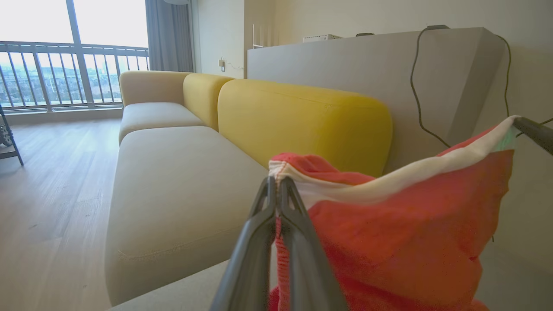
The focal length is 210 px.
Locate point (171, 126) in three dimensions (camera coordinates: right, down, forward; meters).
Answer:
(-0.766, -0.274, 1.505)

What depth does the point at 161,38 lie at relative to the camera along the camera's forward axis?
294.3 centimetres

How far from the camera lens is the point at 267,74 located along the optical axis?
1484mm

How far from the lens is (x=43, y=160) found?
1639 mm

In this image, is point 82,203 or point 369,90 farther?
point 82,203

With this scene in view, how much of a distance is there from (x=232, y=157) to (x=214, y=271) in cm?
61.6

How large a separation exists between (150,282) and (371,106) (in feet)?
2.537

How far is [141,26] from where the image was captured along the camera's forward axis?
2.932m

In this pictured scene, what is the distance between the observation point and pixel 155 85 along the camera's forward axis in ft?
7.731

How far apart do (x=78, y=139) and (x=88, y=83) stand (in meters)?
1.291

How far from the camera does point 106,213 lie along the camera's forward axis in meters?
1.106

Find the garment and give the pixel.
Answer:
(402, 229)

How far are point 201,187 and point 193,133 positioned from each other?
0.690m

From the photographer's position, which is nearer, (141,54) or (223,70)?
(223,70)

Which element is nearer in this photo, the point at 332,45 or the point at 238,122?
the point at 332,45

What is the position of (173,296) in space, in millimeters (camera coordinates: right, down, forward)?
(-179, 227, 352)

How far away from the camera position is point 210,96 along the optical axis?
1.589 metres

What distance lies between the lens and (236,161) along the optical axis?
0.934m
